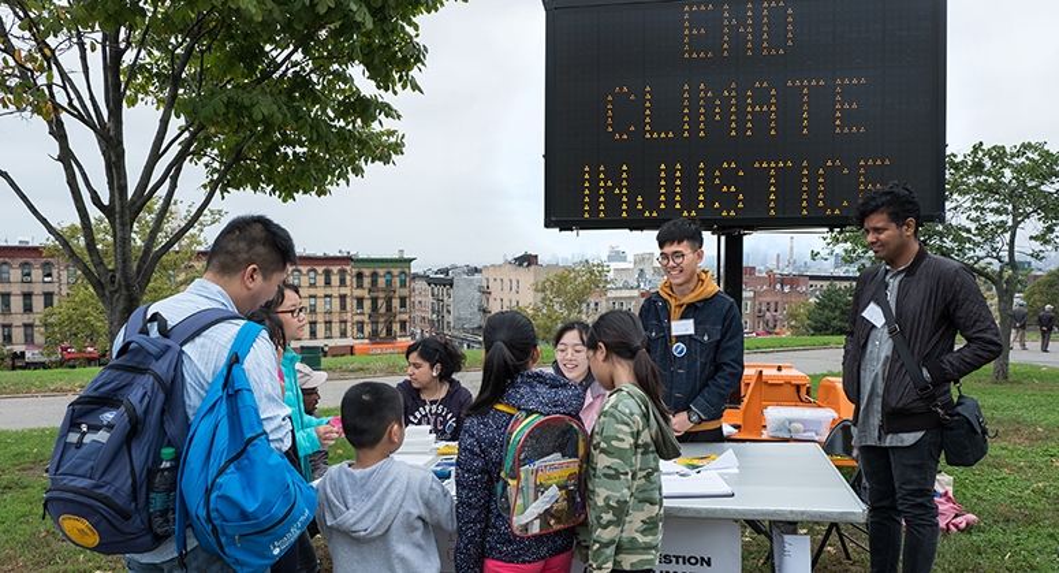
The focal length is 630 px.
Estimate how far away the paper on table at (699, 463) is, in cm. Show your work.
Opposite edges: (659, 464), (738, 460)
Real size ~ 34.7 cm
Size in the image = sqrt((738 - 659)**2 + (464 - 460)**2) = 79 px
Depth = focal length * real size / size in the image = 630 * 34.7 / 79 = 276.7 cm
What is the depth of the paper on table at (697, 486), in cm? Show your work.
Opposite edges: (662, 489), (730, 487)
Real size ~ 27.0 cm
Size in the image = sqrt((730 - 662)**2 + (489 - 487)**2) = 68 px
Depth = focal length * real size / size in the image = 630 * 27.0 / 68 = 250.1 cm
